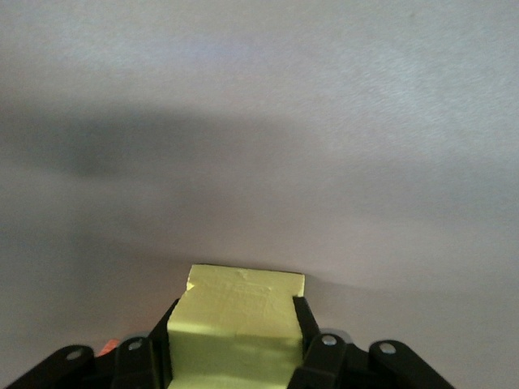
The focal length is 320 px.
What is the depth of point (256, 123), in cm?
15.7
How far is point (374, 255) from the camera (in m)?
0.17
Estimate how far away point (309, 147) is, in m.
0.16
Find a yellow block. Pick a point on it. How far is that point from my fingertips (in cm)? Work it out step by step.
Where the fingertips would meet: at (240, 309), depth ≈ 16.4 cm
Yellow block: at (235, 331), depth ≈ 12.0 cm
Forward = object depth - fingertip depth = 12.0 - 16.4 = -4.4 cm
Right of the fingertips ≈ 0.1 cm
Down from the fingertips ≈ -0.7 cm
Straight-line distance = √(forward² + right² + down²) = √((-4.4)² + 0.1² + (-0.7)²) = 4.5 cm
